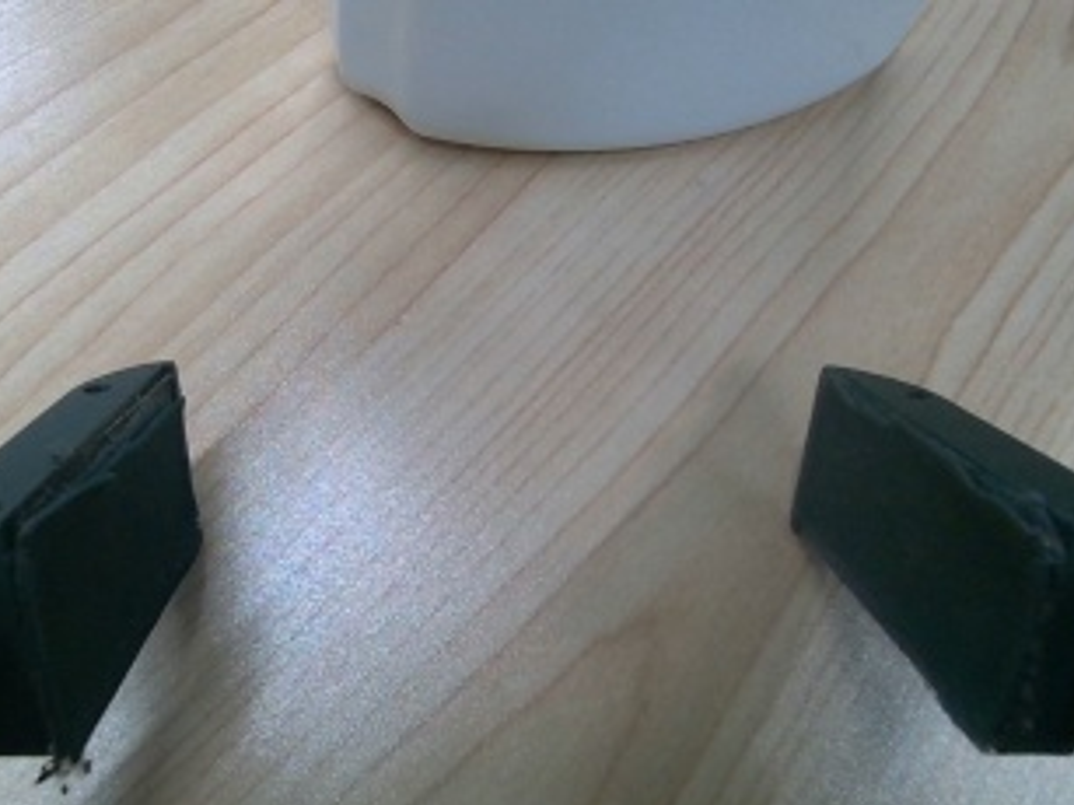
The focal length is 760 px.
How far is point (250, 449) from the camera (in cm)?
10.6
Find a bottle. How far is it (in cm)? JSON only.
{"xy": [617, 71], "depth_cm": 11.5}
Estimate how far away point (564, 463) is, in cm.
10.6
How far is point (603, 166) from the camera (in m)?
0.128
